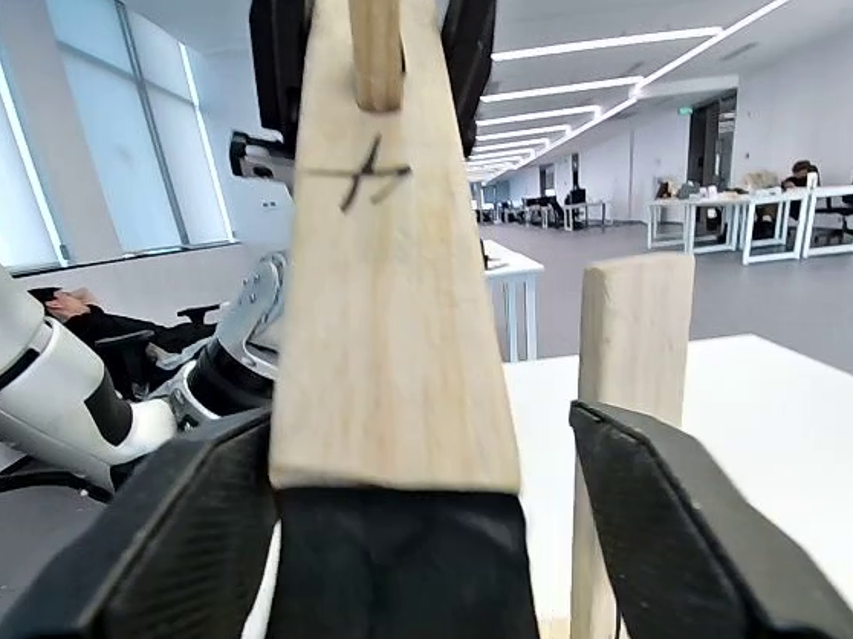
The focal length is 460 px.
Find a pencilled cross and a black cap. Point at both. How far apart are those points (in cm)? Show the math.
Pencilled cross: at (372, 171), depth ≈ 10.7 cm
Black cap: at (390, 596), depth ≈ 7.7 cm
Difference across the image ≈ 8.5 cm
Depth difference = 10.7 - 7.7 = 3.0 cm
Total distance = √(difference across the image² + depth difference²) = √(8.5² + 3.0²) = 9.0 cm
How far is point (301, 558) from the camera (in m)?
0.079
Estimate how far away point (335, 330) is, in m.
0.093
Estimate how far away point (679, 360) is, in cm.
12.6
